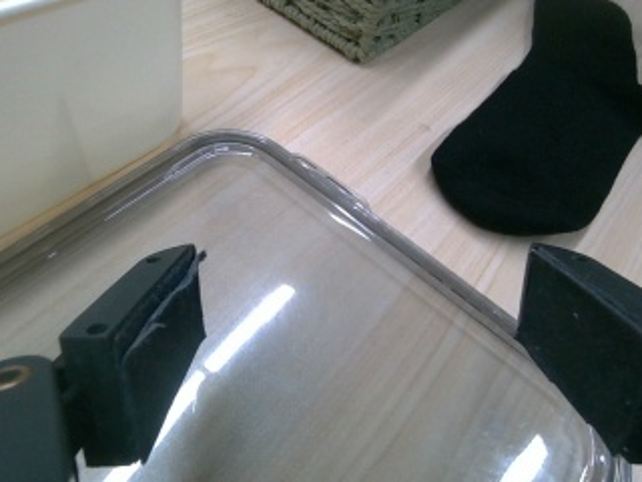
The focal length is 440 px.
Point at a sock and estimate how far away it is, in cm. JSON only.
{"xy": [526, 163], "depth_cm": 21.5}
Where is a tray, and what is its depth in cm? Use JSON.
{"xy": [362, 378], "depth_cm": 14.8}
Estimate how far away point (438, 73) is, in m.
0.253
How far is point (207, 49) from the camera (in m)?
0.227
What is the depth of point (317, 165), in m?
0.195
